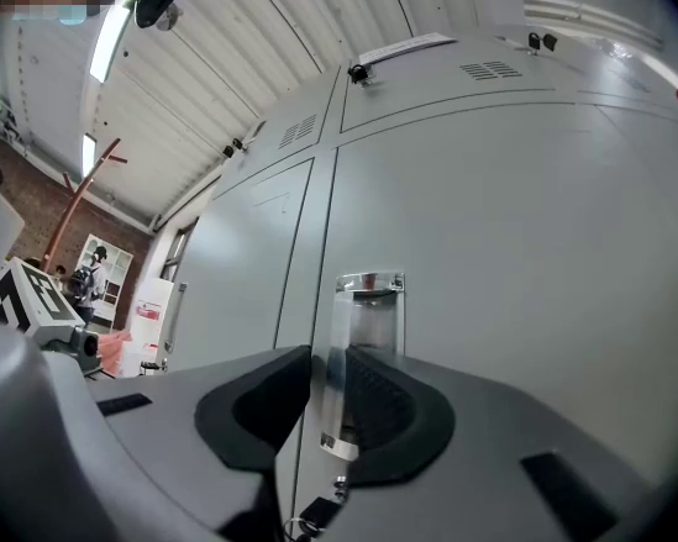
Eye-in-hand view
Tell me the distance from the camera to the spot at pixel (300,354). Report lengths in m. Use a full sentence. From where the picture was taken, the spot at pixel (300,354) is about 0.098 m away.
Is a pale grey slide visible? No.
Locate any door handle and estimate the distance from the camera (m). (367,306), 0.117 m
